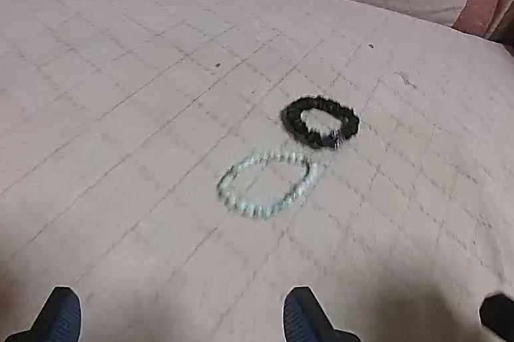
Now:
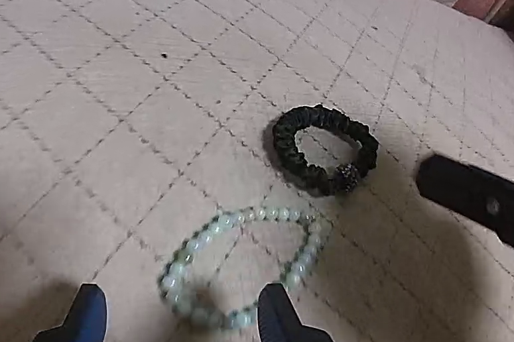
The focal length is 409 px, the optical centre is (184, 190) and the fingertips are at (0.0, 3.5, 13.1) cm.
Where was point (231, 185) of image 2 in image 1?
[261, 138]
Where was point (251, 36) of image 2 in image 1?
[276, 52]
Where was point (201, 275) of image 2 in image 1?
[241, 185]
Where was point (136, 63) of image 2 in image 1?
[200, 69]
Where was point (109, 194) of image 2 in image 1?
[187, 139]
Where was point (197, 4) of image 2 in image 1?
[239, 32]
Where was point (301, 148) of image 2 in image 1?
[304, 120]
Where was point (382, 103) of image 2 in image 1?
[369, 96]
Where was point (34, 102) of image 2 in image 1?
[138, 89]
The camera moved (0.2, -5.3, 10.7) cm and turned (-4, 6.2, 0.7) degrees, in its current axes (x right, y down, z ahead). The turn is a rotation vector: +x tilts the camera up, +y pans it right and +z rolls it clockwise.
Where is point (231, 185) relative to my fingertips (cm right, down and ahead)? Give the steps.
Same point in image 1: (261, 138)
Lens distortion: small
Corrected for the turn = (261, 138) rotated by (4, -6.2, -0.7) degrees = (216, 109)
Disparity in y = 109 - 185 = -76 px
Pixels from centre = 109 - 190 = -81 px
Depth = (focal length * move down - pixels from centre * move ahead) / disparity = (409 * (-5.3) - (-81) * 10.7) / (-76) = (-2167.7 - (-866.7)) / (-76) = -1301 / (-76) = 17.1 cm
Right of the camera = (x - centre x) * depth / focal length = (231 - 184) * 17.1 / 409 = 2.0 cm
Down from the camera = (y - centre y) * depth / focal length = (185 - 190) * 17.1 / 409 = -0.2 cm
From the fingertips = (right, down, depth) - fingertips = (2.0, -0.2, 17.1) - (0.0, 3.5, 13.1) = (2.0, -3.7, 4.0) cm
Between the fingers? no
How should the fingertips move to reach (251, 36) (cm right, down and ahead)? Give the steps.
Same point in image 1: (276, 52)
Lens distortion: too large to triangulate
Depth ~ 22.8 cm
Right of the camera ~ 4.0 cm
Down from the camera ~ -9.1 cm
From the fingertips = (right, down, depth) - fingertips = (4.0, -9.1, 22.8) - (0.0, 3.5, 13.1) = (4.0, -12.6, 9.7) cm
Between the fingers? no
